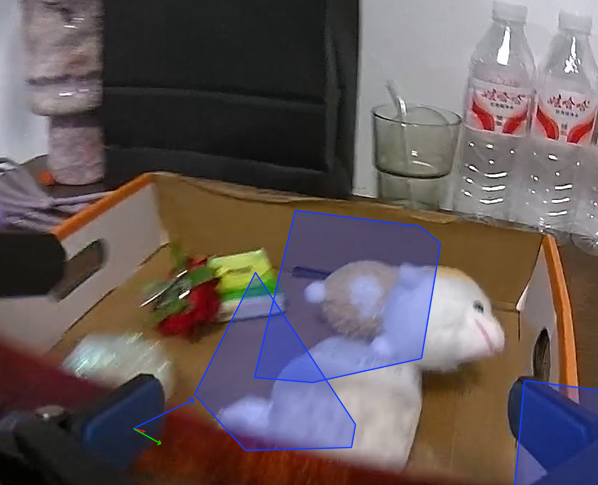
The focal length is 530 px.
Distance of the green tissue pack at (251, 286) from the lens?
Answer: approximately 376 millimeters
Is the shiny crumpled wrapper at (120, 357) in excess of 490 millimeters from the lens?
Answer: no
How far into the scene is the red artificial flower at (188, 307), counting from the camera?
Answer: approximately 342 millimeters
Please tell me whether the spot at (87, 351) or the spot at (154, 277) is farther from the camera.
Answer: the spot at (154, 277)
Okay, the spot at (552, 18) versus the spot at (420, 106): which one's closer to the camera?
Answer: the spot at (552, 18)
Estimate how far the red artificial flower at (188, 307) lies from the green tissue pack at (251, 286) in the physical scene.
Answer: approximately 53 millimeters
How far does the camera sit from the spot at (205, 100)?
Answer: approximately 483 millimeters
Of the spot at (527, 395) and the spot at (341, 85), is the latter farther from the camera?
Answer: yes
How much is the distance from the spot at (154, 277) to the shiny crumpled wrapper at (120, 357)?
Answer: approximately 165 millimeters
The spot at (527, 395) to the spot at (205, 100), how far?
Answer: approximately 430 millimeters
